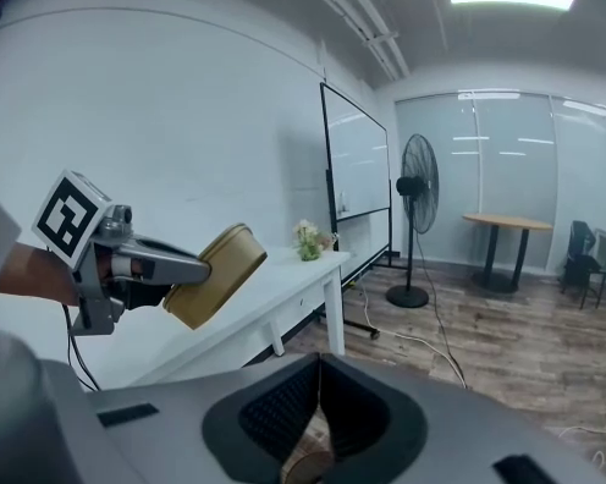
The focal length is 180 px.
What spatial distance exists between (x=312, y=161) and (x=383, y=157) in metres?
0.884

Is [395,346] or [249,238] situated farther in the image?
[395,346]

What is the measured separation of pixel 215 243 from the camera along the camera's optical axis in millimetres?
222

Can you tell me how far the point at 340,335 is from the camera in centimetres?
73.7

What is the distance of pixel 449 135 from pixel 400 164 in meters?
0.805

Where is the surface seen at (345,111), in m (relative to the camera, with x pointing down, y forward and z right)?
(-0.959, 1.194, 0.282)

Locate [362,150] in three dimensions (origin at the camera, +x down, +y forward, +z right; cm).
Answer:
(-76.1, 140.7, 47.0)

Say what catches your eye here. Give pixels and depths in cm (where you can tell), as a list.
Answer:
- bin (303, 482)
- container (218, 271): 22.0 cm

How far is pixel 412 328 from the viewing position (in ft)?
3.778

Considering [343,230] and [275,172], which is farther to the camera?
[343,230]

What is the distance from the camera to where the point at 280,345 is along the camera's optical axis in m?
1.145

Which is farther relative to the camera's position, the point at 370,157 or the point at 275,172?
the point at 370,157

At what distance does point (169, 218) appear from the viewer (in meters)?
0.732

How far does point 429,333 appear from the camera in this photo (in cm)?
105.2

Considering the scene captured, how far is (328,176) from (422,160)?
82.0 centimetres

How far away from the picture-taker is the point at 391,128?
7.719 feet

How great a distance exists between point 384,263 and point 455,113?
2364 mm

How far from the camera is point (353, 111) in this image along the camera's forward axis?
50.66 inches
